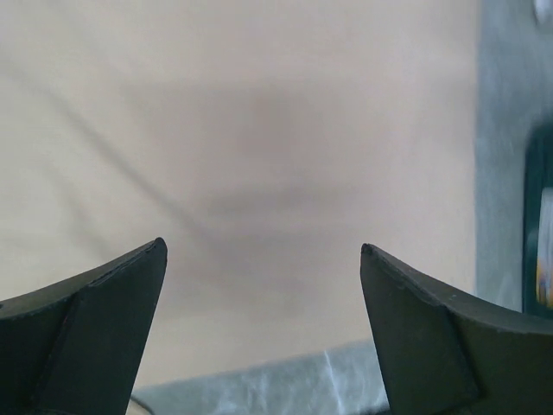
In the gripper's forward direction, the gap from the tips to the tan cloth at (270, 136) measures 155 mm.
